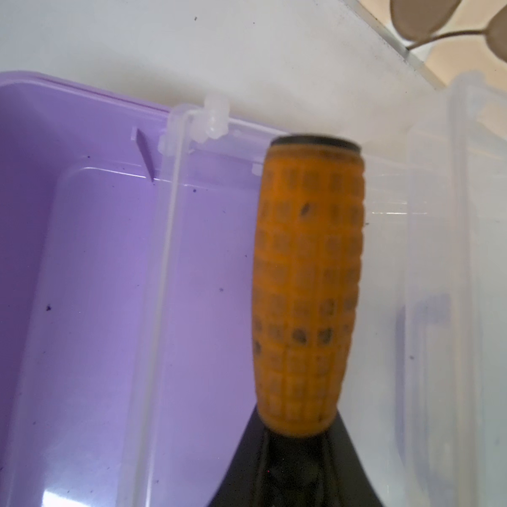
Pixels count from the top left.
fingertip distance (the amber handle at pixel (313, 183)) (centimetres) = 7.2
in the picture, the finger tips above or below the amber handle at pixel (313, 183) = below
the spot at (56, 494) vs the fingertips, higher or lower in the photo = lower
